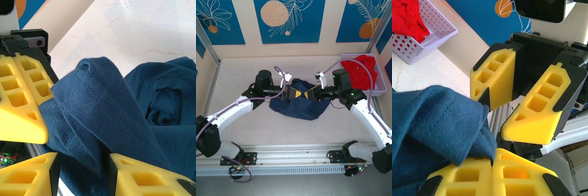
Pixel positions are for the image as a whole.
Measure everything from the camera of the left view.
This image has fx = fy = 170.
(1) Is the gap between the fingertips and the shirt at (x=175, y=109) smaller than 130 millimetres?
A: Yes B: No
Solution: B
